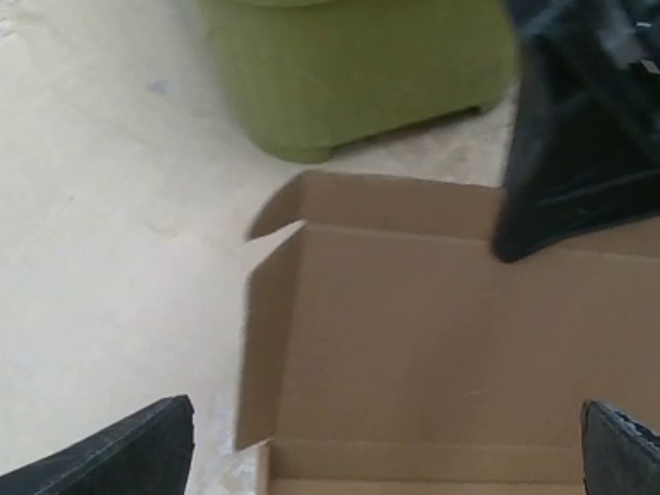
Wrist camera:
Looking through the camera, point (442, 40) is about 42.8 centimetres away.
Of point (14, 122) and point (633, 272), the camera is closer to point (633, 272).
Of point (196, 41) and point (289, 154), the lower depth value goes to point (289, 154).
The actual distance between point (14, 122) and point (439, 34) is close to 32.8 centimetres.
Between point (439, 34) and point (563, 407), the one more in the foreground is point (563, 407).
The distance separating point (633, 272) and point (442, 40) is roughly 22.0 centimetres.
